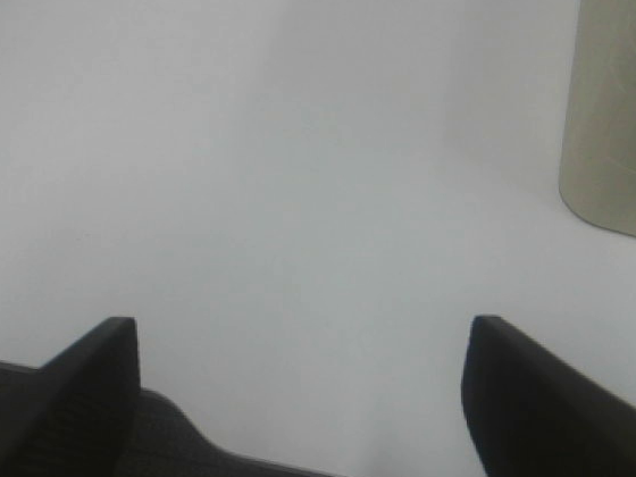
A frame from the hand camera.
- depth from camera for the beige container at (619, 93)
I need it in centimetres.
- 31.7 cm
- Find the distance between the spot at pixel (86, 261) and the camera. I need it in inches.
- 14.8 in
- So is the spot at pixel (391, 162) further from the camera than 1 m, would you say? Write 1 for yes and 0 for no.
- 0
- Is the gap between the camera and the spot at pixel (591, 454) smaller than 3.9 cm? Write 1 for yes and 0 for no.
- 0
